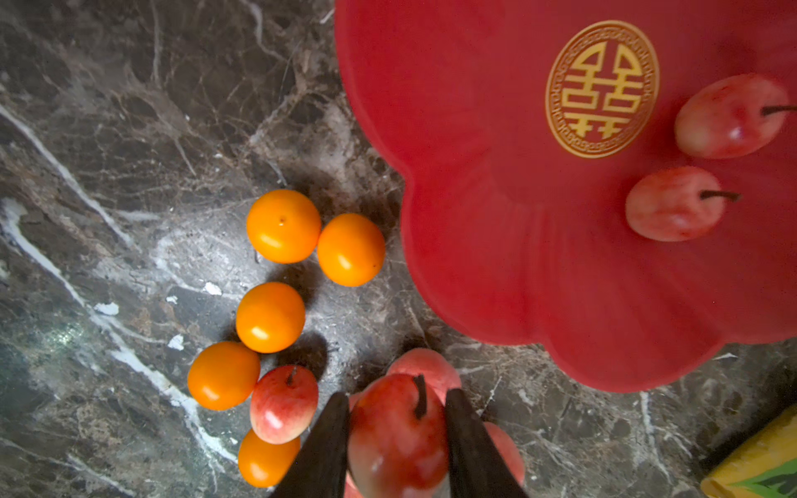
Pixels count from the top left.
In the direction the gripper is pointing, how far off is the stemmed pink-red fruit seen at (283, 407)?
0.032 m
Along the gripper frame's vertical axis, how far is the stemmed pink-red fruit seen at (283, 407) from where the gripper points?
down 0.045 m
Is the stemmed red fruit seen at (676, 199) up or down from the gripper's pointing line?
up
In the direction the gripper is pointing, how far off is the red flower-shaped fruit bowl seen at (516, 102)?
0.096 m
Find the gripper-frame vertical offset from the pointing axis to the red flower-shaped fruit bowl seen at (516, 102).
up 0.086 m
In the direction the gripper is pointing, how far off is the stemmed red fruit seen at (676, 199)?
0.064 m
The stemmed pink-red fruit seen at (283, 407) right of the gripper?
no
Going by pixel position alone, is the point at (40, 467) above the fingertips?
no
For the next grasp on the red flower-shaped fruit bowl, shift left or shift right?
right
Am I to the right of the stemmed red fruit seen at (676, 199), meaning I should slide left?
no
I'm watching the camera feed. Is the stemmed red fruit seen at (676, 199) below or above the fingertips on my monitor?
above
